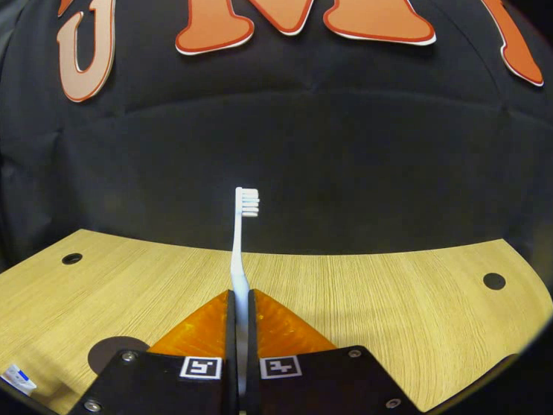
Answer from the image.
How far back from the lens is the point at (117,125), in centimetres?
Approximately 33.1 cm.

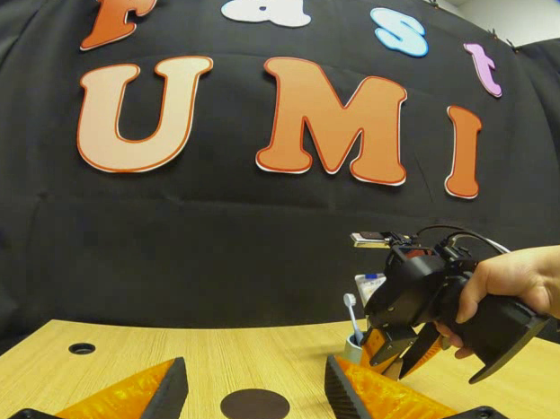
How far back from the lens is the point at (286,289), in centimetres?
Approximately 63.8 cm.

